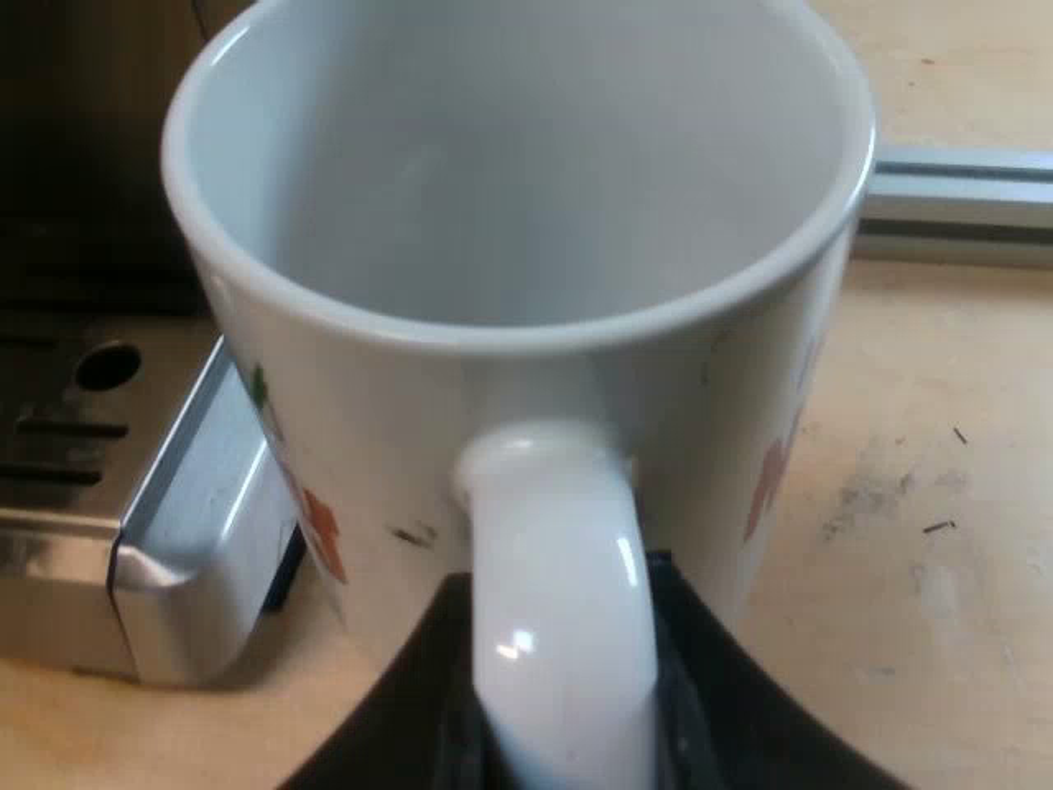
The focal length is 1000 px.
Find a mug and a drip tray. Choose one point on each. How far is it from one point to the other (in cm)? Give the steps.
Mug: at (527, 315), depth ≈ 18.6 cm
Drip tray: at (181, 529), depth ≈ 26.0 cm
Difference in the image plane ≈ 10.2 cm
Depth difference = 26.0 − 18.6 = 7.4 cm
Total distance = √(difference in the image plane² + depth difference²) = √(10.2² + 7.4²) = 12.6 cm
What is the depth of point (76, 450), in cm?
27.4
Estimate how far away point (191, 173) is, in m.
0.123
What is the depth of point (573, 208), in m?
0.174
